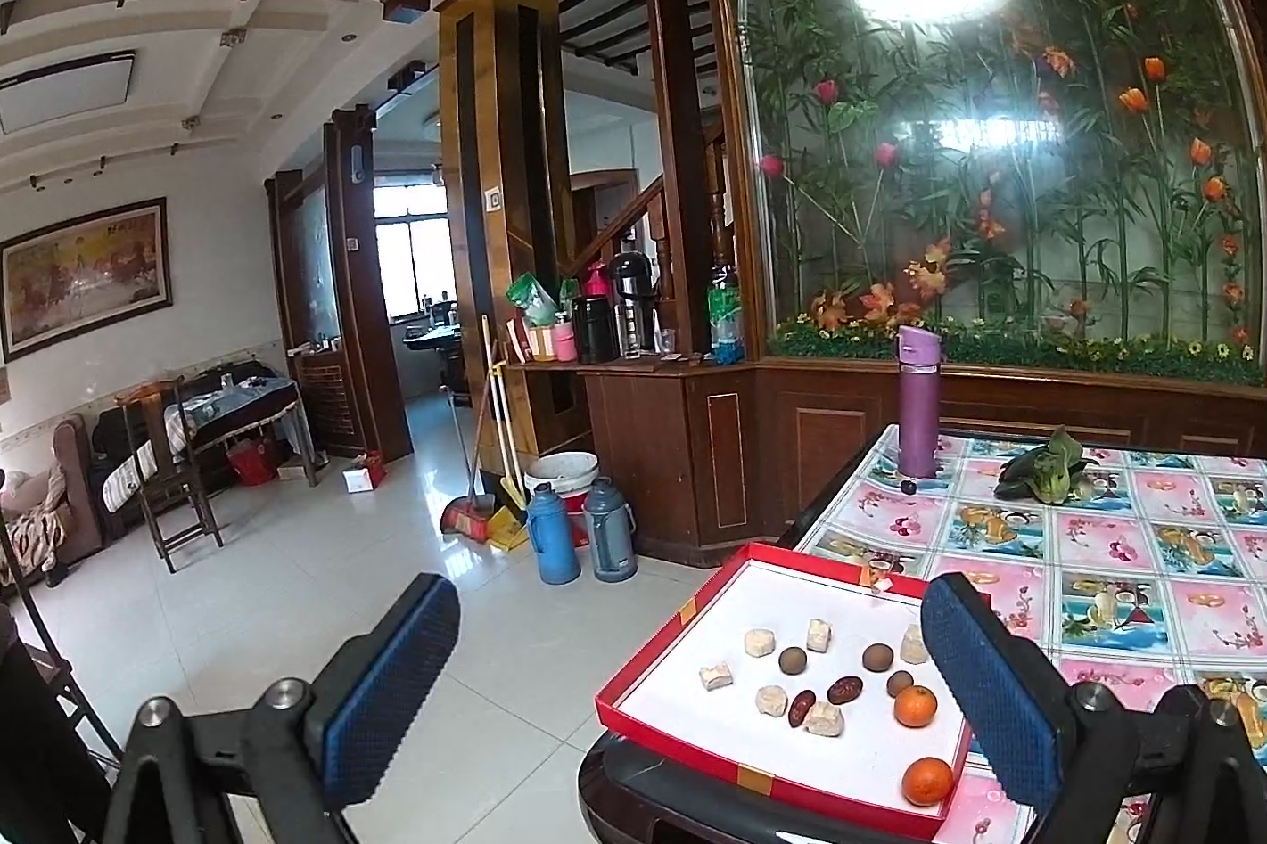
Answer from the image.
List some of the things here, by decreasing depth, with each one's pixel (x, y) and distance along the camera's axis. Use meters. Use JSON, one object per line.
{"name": "white bucket", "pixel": [568, 473], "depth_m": 2.053}
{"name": "blue thermos", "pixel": [609, 518], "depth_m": 1.844}
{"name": "blue thermos", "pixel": [548, 528], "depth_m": 1.839}
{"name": "purple water bottle", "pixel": [919, 350], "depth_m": 0.718}
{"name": "white candy", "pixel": [758, 643], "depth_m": 0.432}
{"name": "white candy", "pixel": [913, 650], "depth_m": 0.400}
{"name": "brown round nut", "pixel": [877, 658], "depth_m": 0.397}
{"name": "brown round nut", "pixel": [845, 690], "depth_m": 0.369}
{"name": "white candy", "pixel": [772, 700], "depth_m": 0.366}
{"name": "white candy", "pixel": [824, 719], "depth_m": 0.334}

